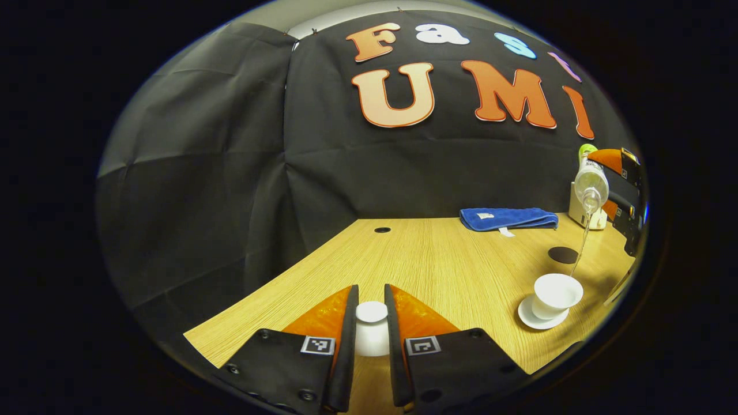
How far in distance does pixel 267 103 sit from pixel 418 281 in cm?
85.0

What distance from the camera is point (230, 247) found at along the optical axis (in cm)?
46.0

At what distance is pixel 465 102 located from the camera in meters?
0.497

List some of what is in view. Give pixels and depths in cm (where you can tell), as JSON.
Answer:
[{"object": "white box", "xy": [583, 216]}, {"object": "folded blue towel", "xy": [509, 219], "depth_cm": 50.5}, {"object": "white teacup lid", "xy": [372, 313], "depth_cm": 10.4}, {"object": "wooden table", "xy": [437, 265], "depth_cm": 37.0}, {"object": "open white teacup", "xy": [555, 293]}, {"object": "dark round coaster", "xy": [562, 253]}]

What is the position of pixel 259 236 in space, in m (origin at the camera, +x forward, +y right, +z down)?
(0.571, -0.391, 0.104)

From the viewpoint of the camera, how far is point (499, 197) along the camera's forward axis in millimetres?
574

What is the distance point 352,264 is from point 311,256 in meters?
0.125

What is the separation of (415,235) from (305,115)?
69.0 centimetres

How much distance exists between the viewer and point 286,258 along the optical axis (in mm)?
685

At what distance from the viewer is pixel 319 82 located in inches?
23.54

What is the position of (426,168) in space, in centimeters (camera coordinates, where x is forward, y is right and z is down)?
(64.7, 21.2, -17.9)

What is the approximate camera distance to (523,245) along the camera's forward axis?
0.362m

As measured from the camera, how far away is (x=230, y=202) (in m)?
0.465

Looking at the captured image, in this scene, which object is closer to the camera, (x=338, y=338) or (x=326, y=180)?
(x=338, y=338)

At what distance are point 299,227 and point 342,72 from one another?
82.1cm

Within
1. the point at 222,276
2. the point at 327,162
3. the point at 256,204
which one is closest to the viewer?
the point at 222,276

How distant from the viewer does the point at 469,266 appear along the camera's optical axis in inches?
13.58

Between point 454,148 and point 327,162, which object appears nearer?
point 454,148
